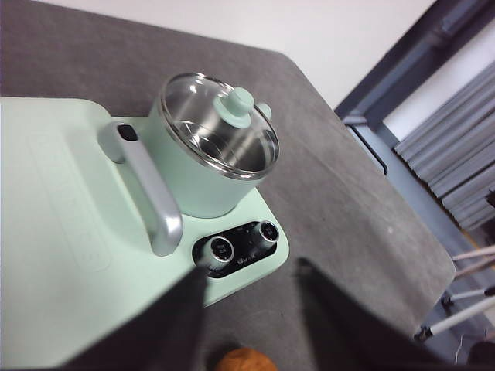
Work out how far the lid is from the camera's viewpoint. (Unit: centimeters)

40.1 cm

Where is the lid left-right relative to the gripper fingers, and how far? (Unit: centimeters)

4.6 cm left

